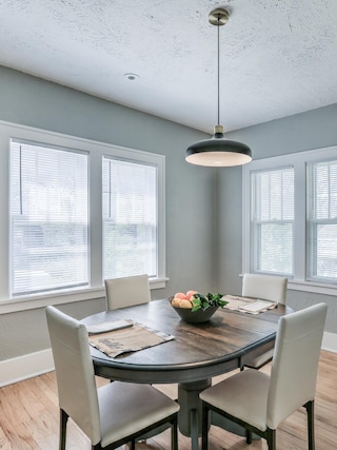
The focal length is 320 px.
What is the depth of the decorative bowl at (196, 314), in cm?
198.2
